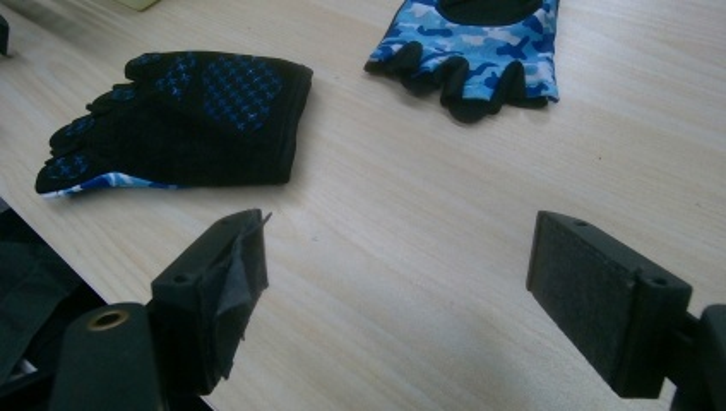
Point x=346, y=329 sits 5in from the camera.
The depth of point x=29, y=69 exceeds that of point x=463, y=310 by 4in.
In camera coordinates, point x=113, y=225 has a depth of 6in.
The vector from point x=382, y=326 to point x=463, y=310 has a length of 1in.
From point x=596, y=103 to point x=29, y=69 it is 12in.
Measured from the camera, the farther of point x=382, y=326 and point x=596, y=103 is point x=596, y=103.
